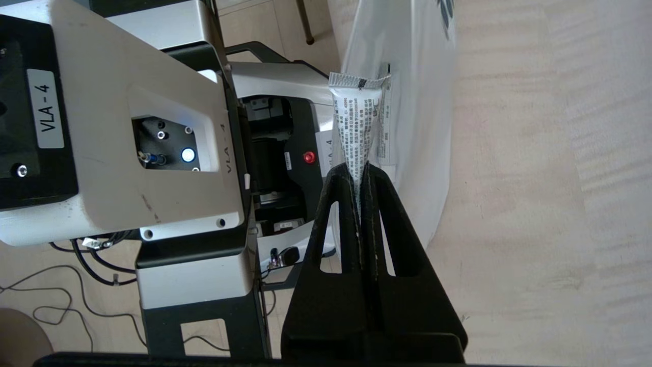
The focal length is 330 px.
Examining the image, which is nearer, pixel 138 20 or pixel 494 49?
pixel 494 49

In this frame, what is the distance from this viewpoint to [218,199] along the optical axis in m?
0.359

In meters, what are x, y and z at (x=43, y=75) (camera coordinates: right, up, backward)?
(-0.147, 0.056, -0.170)

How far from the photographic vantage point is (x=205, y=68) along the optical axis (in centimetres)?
43.0

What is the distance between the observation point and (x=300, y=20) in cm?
112.4

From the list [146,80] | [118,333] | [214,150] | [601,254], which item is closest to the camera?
[601,254]

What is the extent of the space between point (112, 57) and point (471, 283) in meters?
0.279

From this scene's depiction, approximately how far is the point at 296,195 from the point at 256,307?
420 mm

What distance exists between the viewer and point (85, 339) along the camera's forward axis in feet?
4.240

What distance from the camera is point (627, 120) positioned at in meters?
0.198

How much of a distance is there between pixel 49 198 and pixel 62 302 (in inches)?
60.80

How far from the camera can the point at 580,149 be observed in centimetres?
20.1

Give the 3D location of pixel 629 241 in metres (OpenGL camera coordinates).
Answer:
(0.181, -0.035, -0.194)

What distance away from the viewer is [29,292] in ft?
4.431

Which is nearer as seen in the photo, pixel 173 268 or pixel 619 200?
pixel 619 200

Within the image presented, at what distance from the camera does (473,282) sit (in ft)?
0.679

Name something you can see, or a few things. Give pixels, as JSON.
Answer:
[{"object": "tube", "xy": [358, 117]}]

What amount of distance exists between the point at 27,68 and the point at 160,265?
0.321m
